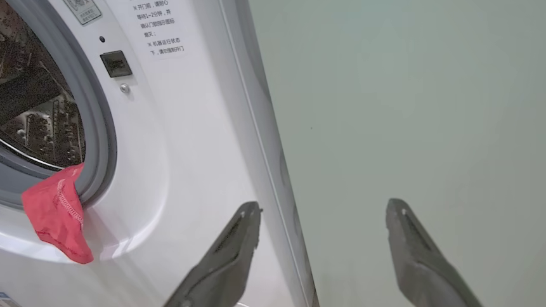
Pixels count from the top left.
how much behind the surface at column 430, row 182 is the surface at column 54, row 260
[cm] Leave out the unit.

20.1

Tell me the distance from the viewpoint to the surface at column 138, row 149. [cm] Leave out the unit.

35.6

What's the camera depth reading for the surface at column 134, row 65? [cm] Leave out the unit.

29.8

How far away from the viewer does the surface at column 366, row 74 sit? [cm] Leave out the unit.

24.7

